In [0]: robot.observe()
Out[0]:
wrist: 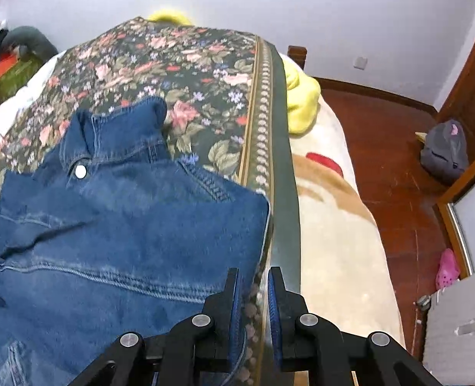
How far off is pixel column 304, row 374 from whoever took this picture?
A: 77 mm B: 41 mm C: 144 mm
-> C
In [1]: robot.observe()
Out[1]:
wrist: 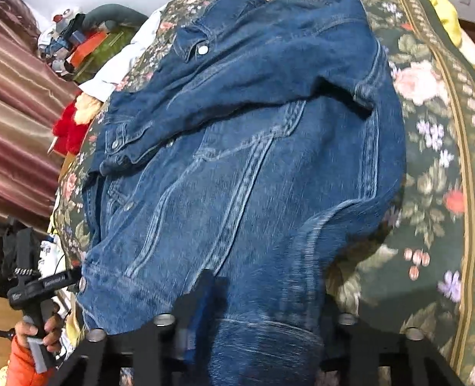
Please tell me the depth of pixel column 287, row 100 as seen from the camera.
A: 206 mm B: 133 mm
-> A
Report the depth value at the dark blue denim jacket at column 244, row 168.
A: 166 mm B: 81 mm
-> A
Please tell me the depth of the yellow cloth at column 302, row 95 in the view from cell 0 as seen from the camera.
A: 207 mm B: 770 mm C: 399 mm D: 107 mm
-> C
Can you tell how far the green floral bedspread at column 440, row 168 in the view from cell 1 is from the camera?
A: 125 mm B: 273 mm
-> A
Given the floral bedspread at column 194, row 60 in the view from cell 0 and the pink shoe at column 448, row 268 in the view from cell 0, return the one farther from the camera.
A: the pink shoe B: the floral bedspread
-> A
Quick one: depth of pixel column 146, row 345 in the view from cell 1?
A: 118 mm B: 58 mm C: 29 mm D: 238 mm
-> B
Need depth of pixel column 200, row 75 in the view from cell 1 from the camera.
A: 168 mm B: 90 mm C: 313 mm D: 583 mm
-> C
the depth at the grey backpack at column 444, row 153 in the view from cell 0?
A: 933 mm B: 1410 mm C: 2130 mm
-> A
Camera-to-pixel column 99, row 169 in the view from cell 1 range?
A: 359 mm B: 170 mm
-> A
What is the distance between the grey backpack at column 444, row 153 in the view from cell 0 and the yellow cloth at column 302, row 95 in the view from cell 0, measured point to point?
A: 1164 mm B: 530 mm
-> A
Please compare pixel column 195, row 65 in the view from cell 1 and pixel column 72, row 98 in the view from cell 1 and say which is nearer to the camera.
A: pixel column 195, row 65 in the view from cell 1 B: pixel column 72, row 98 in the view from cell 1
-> A
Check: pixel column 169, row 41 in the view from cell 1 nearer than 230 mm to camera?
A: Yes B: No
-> B
